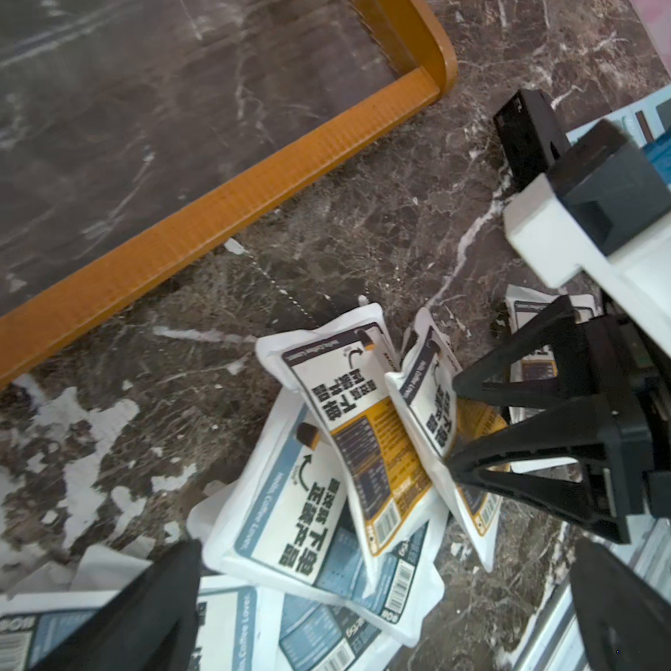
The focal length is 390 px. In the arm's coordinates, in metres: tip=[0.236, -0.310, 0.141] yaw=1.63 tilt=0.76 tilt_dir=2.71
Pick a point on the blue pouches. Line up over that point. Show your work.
Blue pouches: at (283, 507)
Spot straight below the gripper: (311, 503)
Gap right in the picture ≈ -0.012 m
Gap up in the picture ≈ 0.000 m
Picture right, in the arm's axes = (cos(yaw), sin(yaw)) = (cos(1.63), sin(1.63)) = (-0.059, 0.998)
Picture up, in the arm's axes = (-sin(yaw), cos(yaw)) = (-0.998, -0.059)
Move = gap right · picture right + gap up · picture up = -0.012 · (-0.059, 0.998) + 0.000 · (-0.998, -0.059) = (0.001, -0.012) m
Target = tip + move = (0.236, -0.310) + (0.001, -0.012) = (0.237, -0.322) m
Distance to move = √(0.001² + (-0.012)²) = 0.012 m
Lined up before the move (within 0.02 m)? 0.012 < 0.02, so yes
